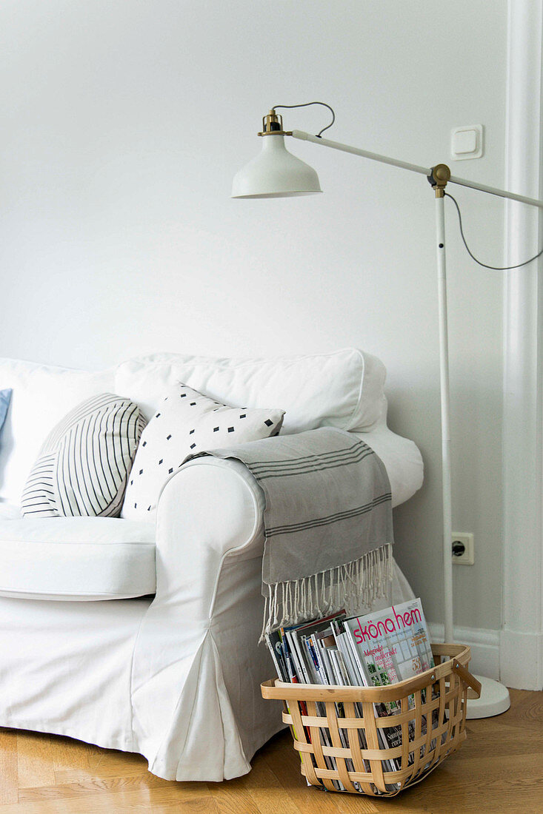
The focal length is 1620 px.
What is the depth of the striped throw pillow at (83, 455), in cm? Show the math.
Endpoints: (22, 513), (137, 406)
Real span ≈ 37.9 cm
Apparent span = √((137 − 22)² + (513 − 406)²) = 157 px
Distance = focal length × real span / apparent span = 1620 × 37.9 / 157 = 391.1 cm
